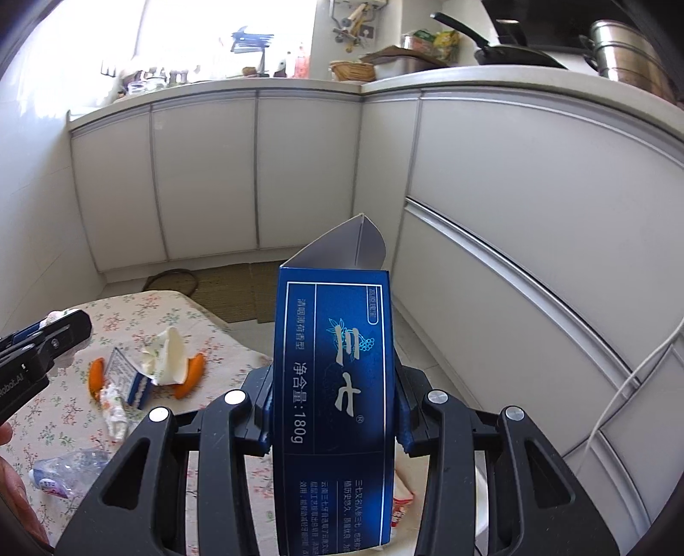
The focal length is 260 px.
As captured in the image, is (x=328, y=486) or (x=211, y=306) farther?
(x=211, y=306)

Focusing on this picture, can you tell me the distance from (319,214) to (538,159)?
2.868ft

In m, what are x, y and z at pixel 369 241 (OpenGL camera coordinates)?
(0.013, 0.017, -0.103)

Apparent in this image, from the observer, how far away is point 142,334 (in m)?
0.385

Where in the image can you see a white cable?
(632, 377)

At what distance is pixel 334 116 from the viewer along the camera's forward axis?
861mm

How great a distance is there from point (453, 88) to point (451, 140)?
0.438 ft

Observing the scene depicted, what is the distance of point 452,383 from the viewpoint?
0.670 m

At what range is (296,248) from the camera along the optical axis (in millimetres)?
1143

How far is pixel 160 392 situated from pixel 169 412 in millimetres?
343

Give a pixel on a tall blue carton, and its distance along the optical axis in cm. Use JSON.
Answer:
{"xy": [336, 385], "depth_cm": 8.0}

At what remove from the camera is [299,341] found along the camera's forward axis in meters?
0.084

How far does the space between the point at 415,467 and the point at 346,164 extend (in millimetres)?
1019

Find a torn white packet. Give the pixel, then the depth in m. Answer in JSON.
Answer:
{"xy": [169, 355], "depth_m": 0.304}

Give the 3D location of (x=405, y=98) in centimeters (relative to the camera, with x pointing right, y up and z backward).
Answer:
(20.0, 54.1, -61.5)

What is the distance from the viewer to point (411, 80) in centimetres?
53.3

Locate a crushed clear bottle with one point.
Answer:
[69, 471]

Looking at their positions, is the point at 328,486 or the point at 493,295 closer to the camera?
the point at 328,486

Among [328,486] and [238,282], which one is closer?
[328,486]

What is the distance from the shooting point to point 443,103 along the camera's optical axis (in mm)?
486

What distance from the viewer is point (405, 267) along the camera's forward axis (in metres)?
0.776
